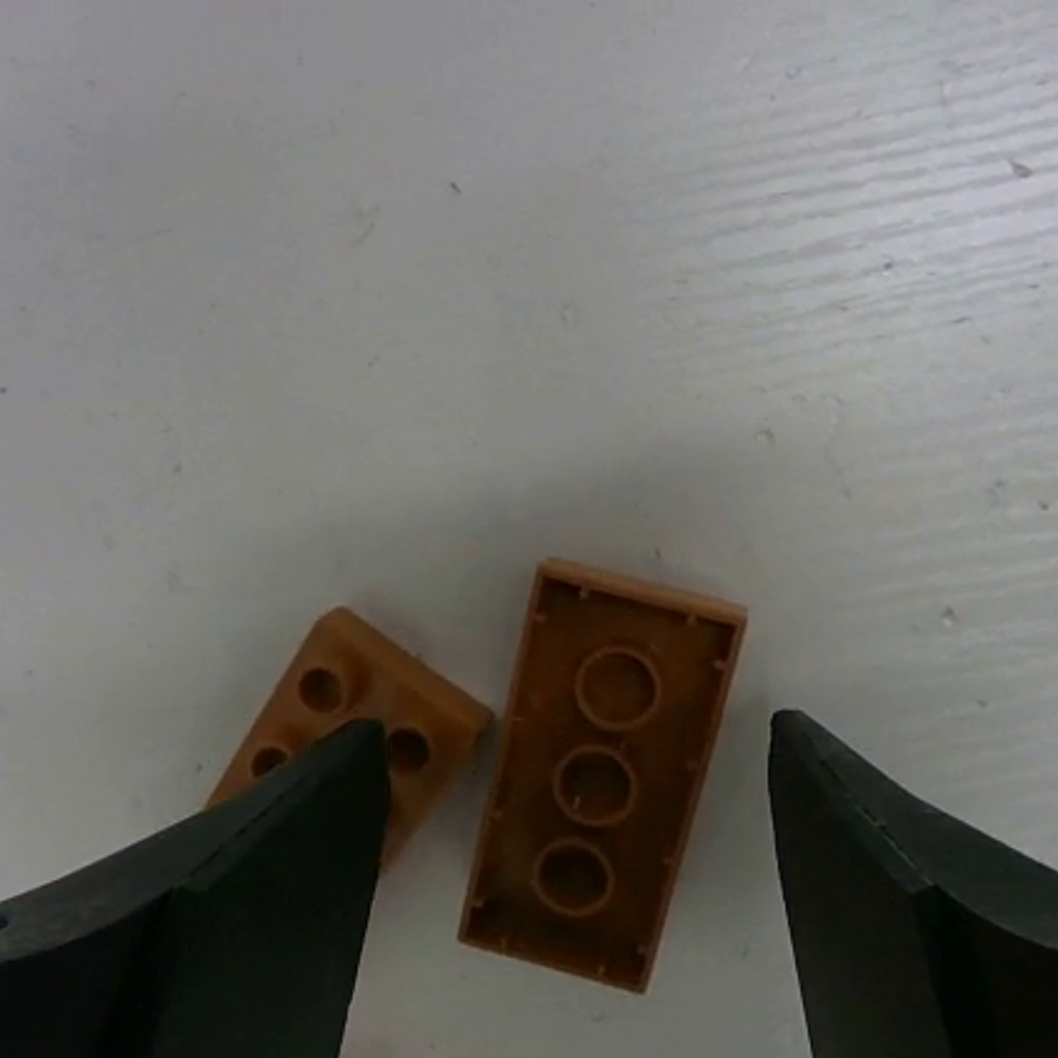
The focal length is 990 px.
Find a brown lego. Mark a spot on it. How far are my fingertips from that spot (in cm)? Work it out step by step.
Where the fingertips would meet: at (578, 735), depth ≈ 14.9 cm
Brown lego: at (626, 661), depth ≈ 14.9 cm
Ahead = object depth - fingertip depth = 14.9 - 14.9 = 0.0 cm
Right of the fingertips ≈ 0.7 cm
Down from the fingertips ≈ -1.1 cm
Total distance = √(ahead² + right² + down²) = √(0.0² + 0.7² + (-1.1)²) = 1.3 cm
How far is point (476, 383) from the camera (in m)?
0.152
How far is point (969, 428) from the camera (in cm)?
14.4
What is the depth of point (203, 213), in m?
0.153
